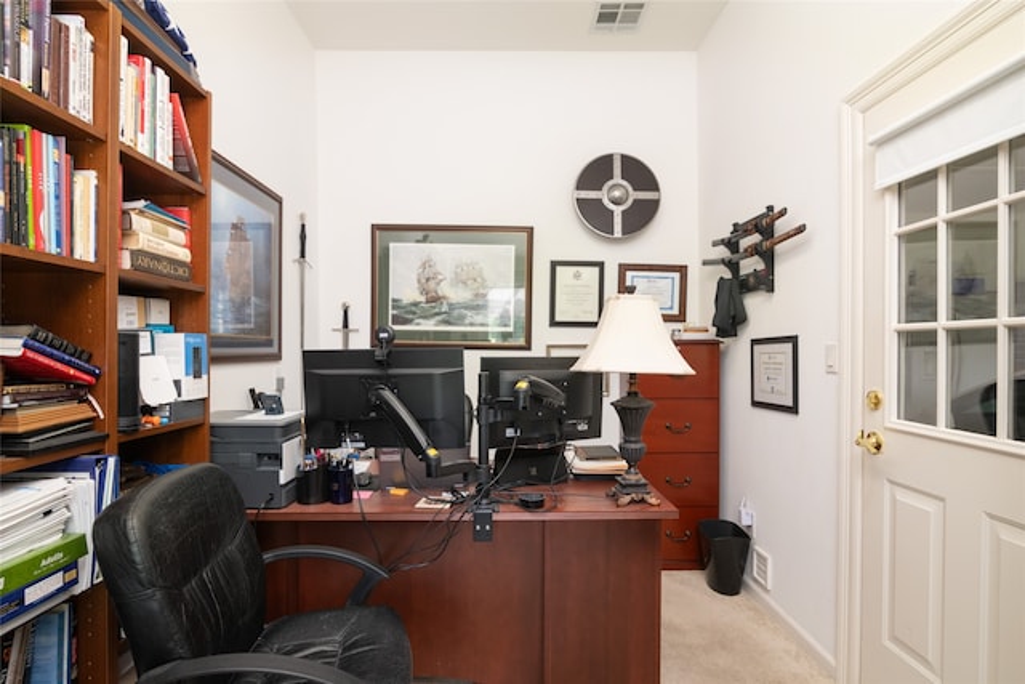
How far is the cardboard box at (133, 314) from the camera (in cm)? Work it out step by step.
Edges: (131, 295), (131, 329)
Physical size ≈ 10.2 cm
Apparent size = 329 − 295 = 34 px
Focal length ≈ 460 px
Distance = focal length × physical size ÷ apparent size = 460 × 10.2 ÷ 34 = 138.0 cm
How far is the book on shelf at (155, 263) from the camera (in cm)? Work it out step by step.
Edges: (120, 257), (191, 272)
Physical size ≈ 21.6 cm
Apparent size = √((191 − 120)² + (272 − 257)²) = 73 px
Distance = focal length × physical size ÷ apparent size = 460 × 21.6 ÷ 73 = 136.1 cm
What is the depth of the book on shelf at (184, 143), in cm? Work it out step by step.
Edges: (174, 92), (196, 182)
Physical size ≈ 30.1 cm
Apparent size = √((196 − 174)² + (182 − 92)²) = 93 px
Distance = focal length × physical size ÷ apparent size = 460 × 30.1 ÷ 93 = 148.9 cm
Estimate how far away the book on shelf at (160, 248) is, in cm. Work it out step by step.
Edges: (122, 238), (191, 253)
Physical size ≈ 21.0 cm
Apparent size = √((191 − 122)² + (253 − 238)²) = 71 px
Distance = focal length × physical size ÷ apparent size = 460 × 21.0 ÷ 71 = 136.1 cm
